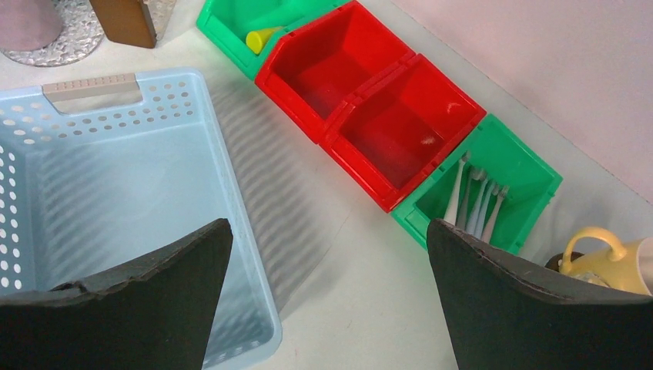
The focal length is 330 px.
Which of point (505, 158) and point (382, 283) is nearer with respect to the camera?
point (382, 283)

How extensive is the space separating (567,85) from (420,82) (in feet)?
0.852

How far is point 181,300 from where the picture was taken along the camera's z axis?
9.9cm

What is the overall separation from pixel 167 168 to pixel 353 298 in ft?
0.849

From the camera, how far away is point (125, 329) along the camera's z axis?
7.3cm

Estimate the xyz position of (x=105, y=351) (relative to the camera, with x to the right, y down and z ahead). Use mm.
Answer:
(-46, 34, 67)

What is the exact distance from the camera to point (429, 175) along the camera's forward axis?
360 millimetres

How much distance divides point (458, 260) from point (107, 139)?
0.409 m

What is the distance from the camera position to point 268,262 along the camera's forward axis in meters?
0.364

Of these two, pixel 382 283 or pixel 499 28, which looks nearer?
pixel 382 283

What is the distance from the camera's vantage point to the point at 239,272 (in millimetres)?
350

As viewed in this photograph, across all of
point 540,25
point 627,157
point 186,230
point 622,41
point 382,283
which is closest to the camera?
point 186,230

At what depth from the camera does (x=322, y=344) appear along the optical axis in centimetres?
34.0

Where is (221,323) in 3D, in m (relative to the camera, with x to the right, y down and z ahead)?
(-0.107, 0.135, 0.327)

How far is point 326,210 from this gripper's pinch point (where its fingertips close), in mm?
254

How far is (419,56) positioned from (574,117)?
1.021 feet

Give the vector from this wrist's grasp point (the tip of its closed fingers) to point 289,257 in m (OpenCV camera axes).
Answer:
(-0.043, 0.061, 0.221)

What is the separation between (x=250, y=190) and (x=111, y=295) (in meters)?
0.329

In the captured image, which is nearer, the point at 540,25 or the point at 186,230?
the point at 186,230

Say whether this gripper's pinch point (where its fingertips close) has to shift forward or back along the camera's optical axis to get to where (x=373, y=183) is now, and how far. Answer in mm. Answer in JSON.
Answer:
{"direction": "forward", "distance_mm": 236}

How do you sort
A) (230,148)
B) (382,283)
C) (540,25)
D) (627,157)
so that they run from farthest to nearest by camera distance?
(627,157) > (540,25) > (230,148) > (382,283)

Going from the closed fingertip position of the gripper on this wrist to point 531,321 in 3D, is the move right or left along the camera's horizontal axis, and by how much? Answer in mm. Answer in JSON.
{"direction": "right", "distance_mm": 45}

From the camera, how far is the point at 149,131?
1.290 ft

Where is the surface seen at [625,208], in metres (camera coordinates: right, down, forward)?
(0.462, 0.034, 0.510)

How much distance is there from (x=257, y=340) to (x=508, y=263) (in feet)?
0.834

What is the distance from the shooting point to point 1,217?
11.47 inches

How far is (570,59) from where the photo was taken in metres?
0.492
